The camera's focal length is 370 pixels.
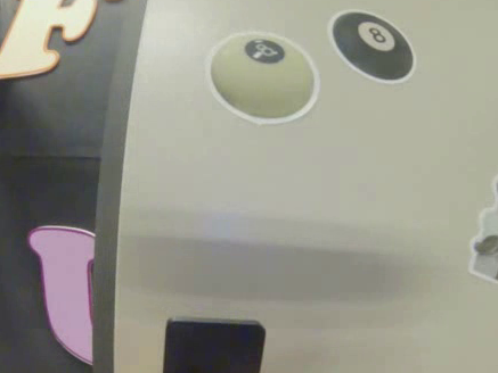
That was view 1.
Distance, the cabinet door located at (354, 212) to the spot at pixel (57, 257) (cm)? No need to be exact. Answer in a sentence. The vector from the cabinet door located at (354, 212) to the spot at pixel (57, 257) has a length of 49cm.
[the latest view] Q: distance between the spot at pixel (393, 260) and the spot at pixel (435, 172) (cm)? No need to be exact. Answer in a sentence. The distance separating the spot at pixel (393, 260) and the spot at pixel (435, 172) is roughly 5cm.
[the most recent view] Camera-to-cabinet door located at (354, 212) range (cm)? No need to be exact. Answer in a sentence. The cabinet door located at (354, 212) has a depth from the camera of 14cm.
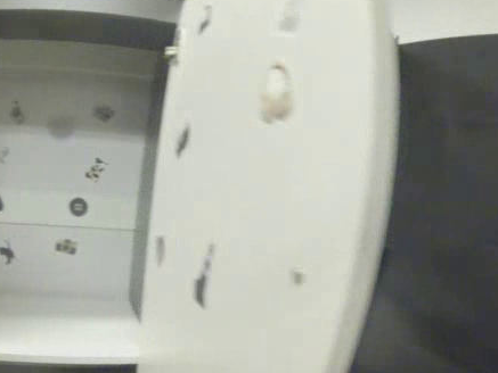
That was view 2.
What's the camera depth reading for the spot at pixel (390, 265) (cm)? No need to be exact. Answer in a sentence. Relative to the camera, the spot at pixel (390, 265) sits at a depth of 98cm.
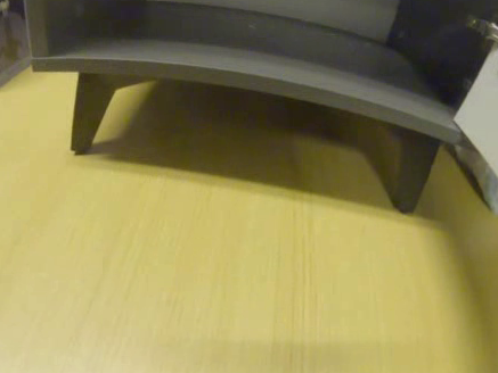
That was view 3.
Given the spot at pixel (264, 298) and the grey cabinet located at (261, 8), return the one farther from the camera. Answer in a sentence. Of the spot at pixel (264, 298) and the grey cabinet located at (261, 8), the one with the larger depth is the grey cabinet located at (261, 8).
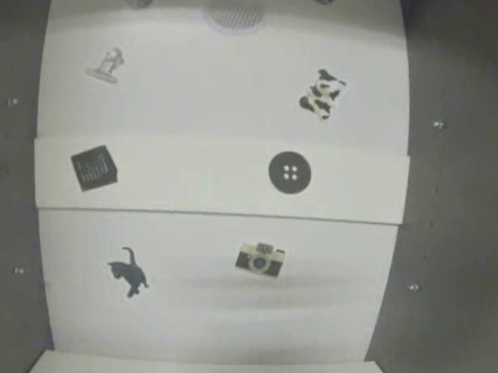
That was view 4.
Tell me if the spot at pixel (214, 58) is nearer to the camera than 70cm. yes
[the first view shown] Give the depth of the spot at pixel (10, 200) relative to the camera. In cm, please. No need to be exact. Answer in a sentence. Looking through the camera, the spot at pixel (10, 200) is about 50cm away.
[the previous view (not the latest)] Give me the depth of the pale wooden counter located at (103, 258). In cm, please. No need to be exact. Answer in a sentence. From the lens, the pale wooden counter located at (103, 258) is about 24cm away.
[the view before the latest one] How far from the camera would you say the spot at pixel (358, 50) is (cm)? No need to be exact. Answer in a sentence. As far as I can tell, the spot at pixel (358, 50) is 39cm from the camera.
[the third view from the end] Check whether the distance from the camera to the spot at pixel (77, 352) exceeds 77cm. no
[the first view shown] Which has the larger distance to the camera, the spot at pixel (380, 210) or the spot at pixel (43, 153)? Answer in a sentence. In terms of distance to the camera, between the spot at pixel (380, 210) and the spot at pixel (43, 153) the larger belongs to the spot at pixel (43, 153).
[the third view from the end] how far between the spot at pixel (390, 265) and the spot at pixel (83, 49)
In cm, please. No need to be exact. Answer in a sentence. The direct distance between the spot at pixel (390, 265) and the spot at pixel (83, 49) works out to 99cm.
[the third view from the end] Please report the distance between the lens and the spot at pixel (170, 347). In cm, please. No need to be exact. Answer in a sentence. From where the picture was taken, the spot at pixel (170, 347) is about 33cm away.
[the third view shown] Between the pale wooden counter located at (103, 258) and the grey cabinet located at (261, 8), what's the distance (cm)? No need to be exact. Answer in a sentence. Measured in 3D, the distance from the pale wooden counter located at (103, 258) to the grey cabinet located at (261, 8) is 43cm.
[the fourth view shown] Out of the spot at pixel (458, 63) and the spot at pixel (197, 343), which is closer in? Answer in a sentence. The nearer to the camera, of the spot at pixel (458, 63) and the spot at pixel (197, 343), is the spot at pixel (458, 63).
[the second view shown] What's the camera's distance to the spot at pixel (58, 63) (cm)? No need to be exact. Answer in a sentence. The spot at pixel (58, 63) has a depth from the camera of 67cm.
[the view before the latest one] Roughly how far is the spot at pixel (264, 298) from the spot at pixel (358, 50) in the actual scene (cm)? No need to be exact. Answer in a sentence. The spot at pixel (264, 298) and the spot at pixel (358, 50) are 33cm apart.
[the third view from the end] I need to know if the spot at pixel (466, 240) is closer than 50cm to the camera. no
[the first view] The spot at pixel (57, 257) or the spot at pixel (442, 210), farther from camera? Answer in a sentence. Of the spot at pixel (57, 257) and the spot at pixel (442, 210), the one with the larger depth is the spot at pixel (57, 257).
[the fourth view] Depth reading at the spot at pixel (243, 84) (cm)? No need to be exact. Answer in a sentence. Seen from the camera, the spot at pixel (243, 84) lies at a depth of 33cm.
